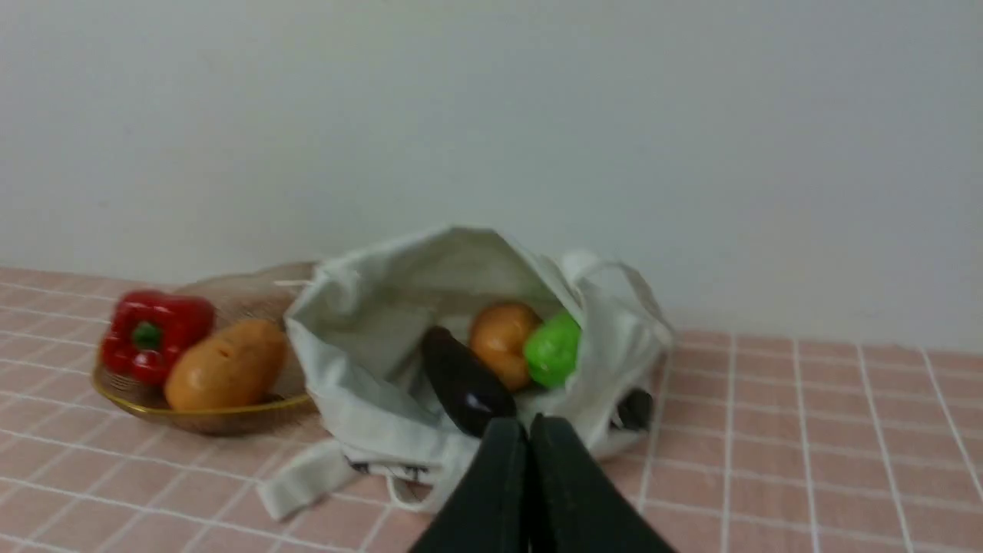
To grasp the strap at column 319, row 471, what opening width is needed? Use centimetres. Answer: 2.8 cm
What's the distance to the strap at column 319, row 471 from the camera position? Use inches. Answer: 16.5 in
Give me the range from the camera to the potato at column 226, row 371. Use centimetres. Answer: 47.4 cm
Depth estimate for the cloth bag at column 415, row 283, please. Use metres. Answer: 0.520 m
